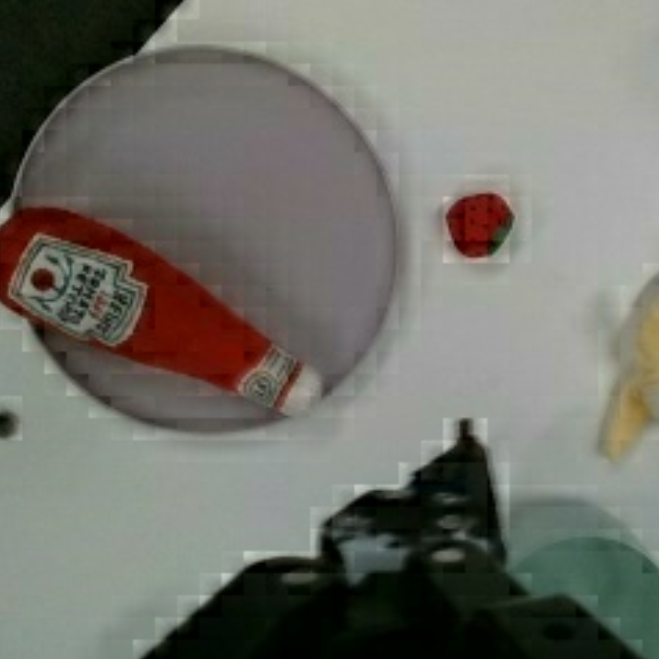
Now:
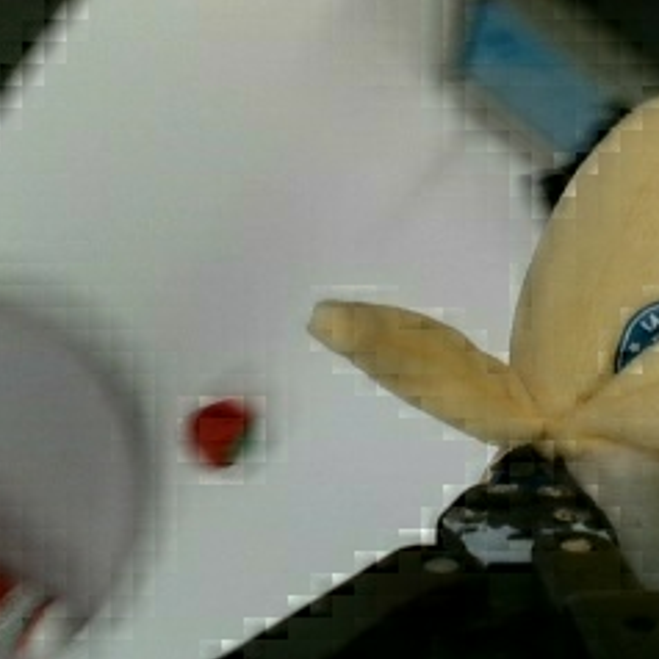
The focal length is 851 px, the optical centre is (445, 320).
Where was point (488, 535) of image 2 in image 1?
on the gripper
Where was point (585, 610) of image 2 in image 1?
on the gripper
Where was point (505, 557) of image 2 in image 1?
on the gripper
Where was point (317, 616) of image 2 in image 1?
on the gripper
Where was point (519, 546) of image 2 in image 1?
on the gripper
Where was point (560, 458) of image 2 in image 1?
on the gripper
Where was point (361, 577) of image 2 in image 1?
on the gripper
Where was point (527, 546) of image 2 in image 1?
on the gripper
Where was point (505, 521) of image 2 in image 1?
on the gripper
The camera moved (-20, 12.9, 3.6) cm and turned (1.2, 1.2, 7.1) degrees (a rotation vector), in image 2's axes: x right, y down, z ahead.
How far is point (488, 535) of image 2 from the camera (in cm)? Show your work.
In image 1: it moves with the camera, so can't triangulate
Depth ≈ 11.8 cm
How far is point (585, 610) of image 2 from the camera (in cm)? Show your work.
In image 1: it moves with the camera, so can't triangulate
Depth ≈ 8.8 cm
